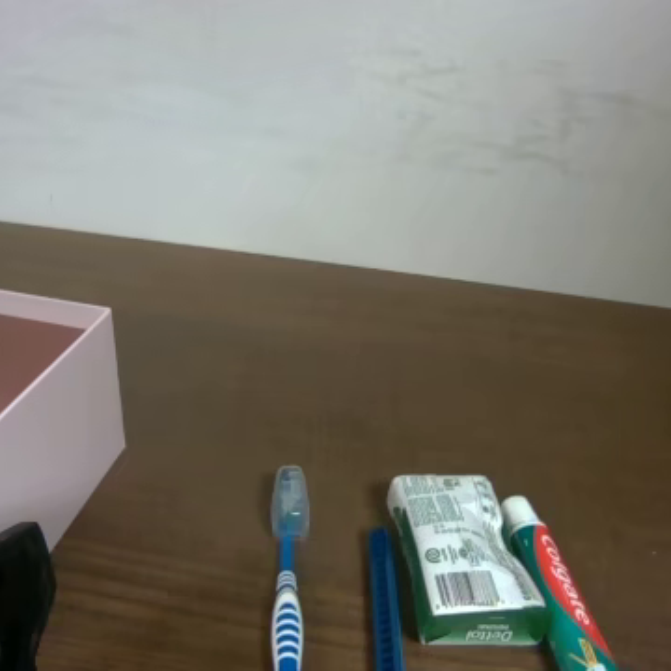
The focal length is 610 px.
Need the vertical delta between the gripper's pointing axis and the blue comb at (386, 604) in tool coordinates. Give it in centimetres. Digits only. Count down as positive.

15.2

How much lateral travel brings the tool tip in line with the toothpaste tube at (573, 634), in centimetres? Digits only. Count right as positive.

9.8

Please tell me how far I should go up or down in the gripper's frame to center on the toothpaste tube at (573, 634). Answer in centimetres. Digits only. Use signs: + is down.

15.1

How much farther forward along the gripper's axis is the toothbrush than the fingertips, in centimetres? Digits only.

16.9

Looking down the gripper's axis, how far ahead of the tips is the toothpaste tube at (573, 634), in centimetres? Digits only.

10.8

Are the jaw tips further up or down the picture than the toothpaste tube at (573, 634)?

up

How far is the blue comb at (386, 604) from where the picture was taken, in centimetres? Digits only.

27.1

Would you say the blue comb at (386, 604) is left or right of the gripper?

right

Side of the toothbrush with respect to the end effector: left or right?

left

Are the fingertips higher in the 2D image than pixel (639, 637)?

yes

